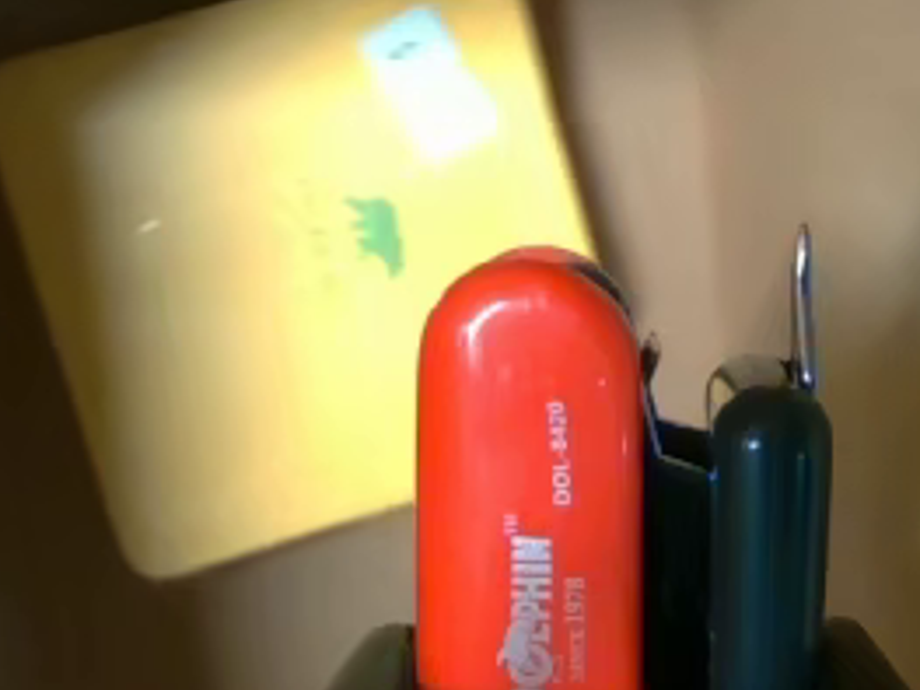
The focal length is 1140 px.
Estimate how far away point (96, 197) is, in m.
0.164
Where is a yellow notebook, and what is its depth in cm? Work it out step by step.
Position in the image: (278, 152)
Opposite edges: (52, 330), (568, 175)
Apparent span = √((568 − 52)² + (330 − 175)²) = 539 px
Actual span ≈ 7.9 cm
Depth = focal length × actual span ÷ apparent span = 1140 × 7.9 ÷ 539 = 16.7 cm
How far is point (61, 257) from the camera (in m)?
0.164
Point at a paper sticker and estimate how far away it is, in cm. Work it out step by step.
Position in the image: (411, 47)
Opposite edges: (392, 22), (468, 148)
Apparent span = √((468 − 392)² + (148 − 22)²) = 147 px
Actual span ≈ 2.1 cm
Depth = focal length × actual span ÷ apparent span = 1140 × 2.1 ÷ 147 = 16.3 cm
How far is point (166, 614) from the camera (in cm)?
18.2
